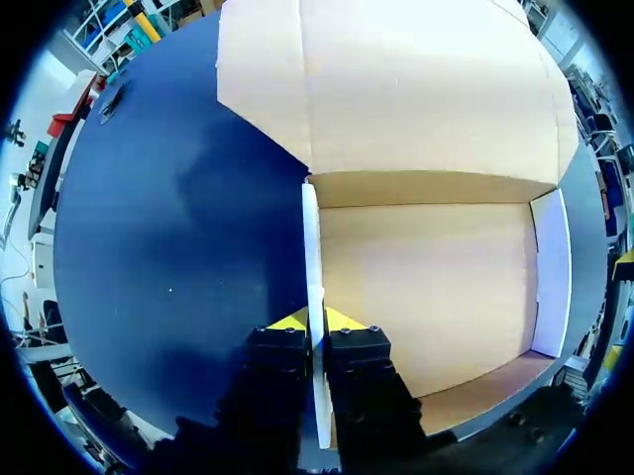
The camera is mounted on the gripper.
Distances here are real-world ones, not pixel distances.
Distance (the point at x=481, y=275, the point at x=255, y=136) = 182 millimeters.
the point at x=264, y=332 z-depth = 79 millimeters.
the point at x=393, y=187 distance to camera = 97 millimeters.
